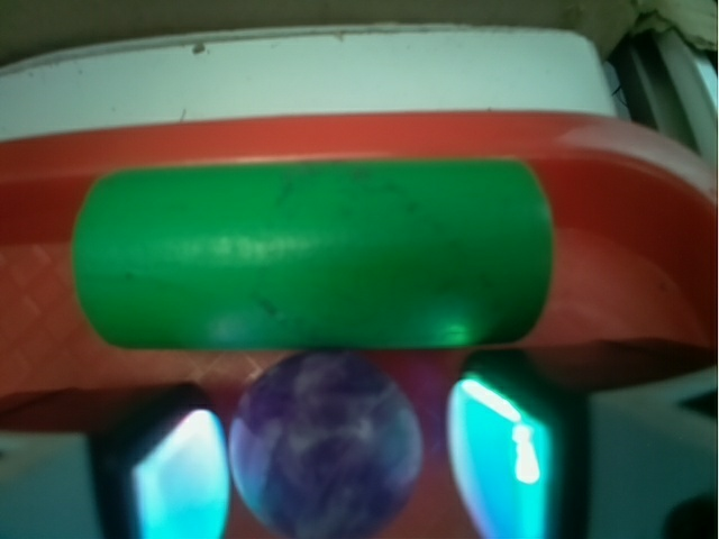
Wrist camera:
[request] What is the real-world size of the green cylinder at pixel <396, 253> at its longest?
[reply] Around 5.9 cm, longest side.
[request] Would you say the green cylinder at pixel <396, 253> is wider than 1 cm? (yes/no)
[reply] Yes.
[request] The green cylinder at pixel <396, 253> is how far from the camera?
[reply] Roughly 4.5 cm from the viewpoint.
